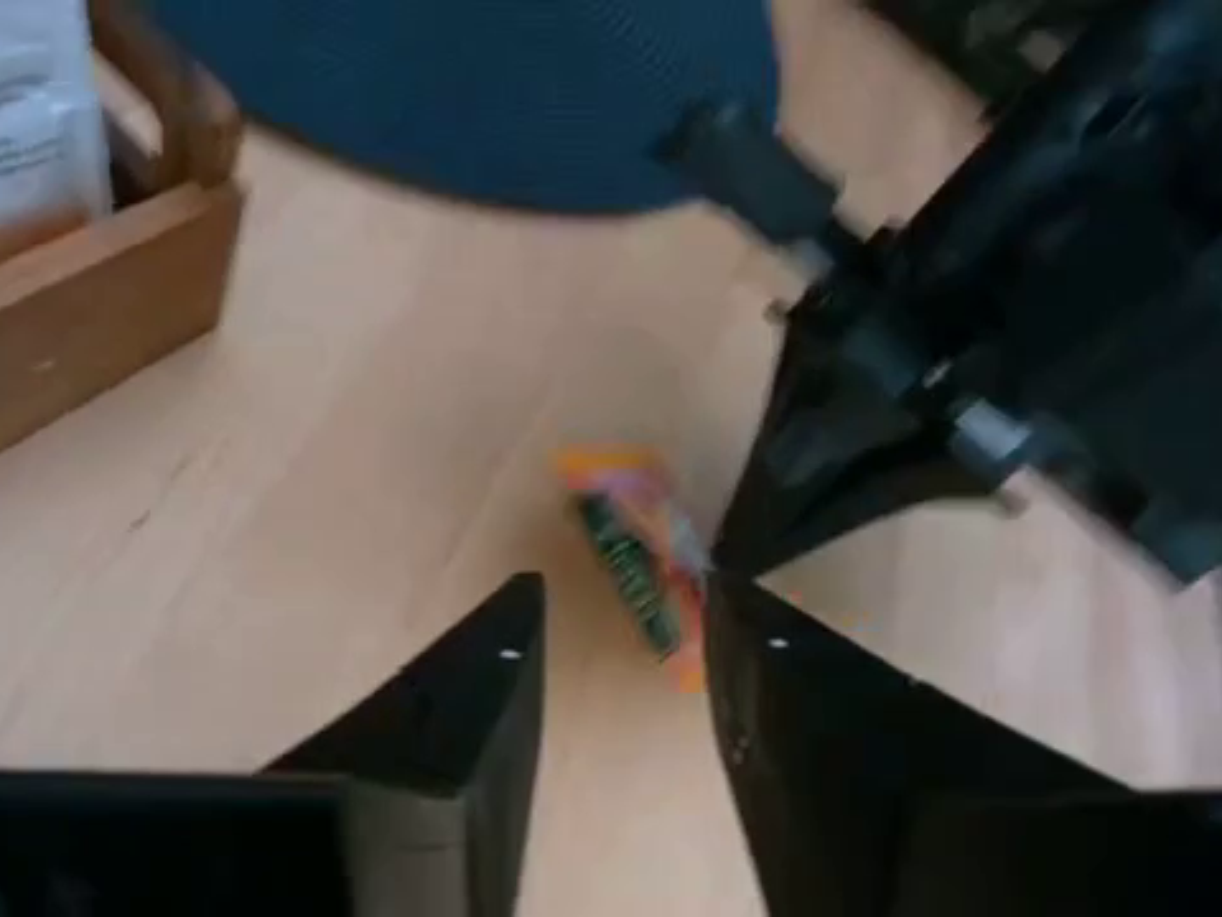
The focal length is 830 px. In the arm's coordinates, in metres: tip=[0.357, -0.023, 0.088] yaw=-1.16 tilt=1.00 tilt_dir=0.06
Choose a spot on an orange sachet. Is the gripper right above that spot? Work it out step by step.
Orange sachet: at (632, 546)
Going straight down, the gripper lands at: (376, 758)
Gap right in the image ≈ 0.069 m
Gap up in the image ≈ 0.065 m
Image right, in the arm's axes = (cos(yaw), sin(yaw)) = (cos(-1.16), sin(-1.16)) = (0.399, -0.917)
Image up, in the arm's axes = (-sin(yaw), cos(yaw)) = (0.917, 0.399)
Move = gap right · image right + gap up · image up = 0.069 · (0.399, -0.917) + 0.065 · (0.917, 0.399) = (0.087, -0.037) m
Target = tip + move = (0.357, -0.023) + (0.087, -0.037) = (0.444, -0.060) m
Distance to move = √(0.087² + (-0.037)²) = 0.095 m
Lined up (within 0.02 m)? 0.095 ≥ 0.02, so no
